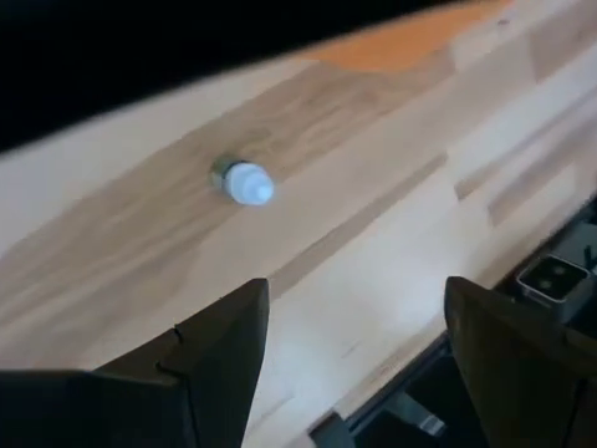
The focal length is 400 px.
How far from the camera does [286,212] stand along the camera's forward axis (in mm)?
230

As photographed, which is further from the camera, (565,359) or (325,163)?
(325,163)

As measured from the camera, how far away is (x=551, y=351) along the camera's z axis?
0.063 meters

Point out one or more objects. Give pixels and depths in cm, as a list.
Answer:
- lone bottle (244, 183): 17.4 cm

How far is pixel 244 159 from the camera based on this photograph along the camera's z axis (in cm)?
21.0

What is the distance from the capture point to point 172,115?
190 mm

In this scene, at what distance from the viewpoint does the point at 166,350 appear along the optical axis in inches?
2.66

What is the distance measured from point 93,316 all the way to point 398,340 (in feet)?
0.683

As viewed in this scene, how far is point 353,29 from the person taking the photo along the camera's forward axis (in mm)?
217

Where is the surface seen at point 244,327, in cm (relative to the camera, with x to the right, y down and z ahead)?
(-1.1, 2.1, 8.4)

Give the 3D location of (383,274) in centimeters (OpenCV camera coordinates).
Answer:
(5.9, 3.5, 27.7)

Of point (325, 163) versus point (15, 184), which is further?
point (325, 163)

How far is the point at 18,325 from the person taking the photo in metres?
0.185

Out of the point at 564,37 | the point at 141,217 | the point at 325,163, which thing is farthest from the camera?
the point at 564,37

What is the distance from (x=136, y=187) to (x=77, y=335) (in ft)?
0.251

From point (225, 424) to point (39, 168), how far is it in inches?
5.81

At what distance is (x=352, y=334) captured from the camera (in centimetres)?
27.9

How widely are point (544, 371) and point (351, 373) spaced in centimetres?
24.2
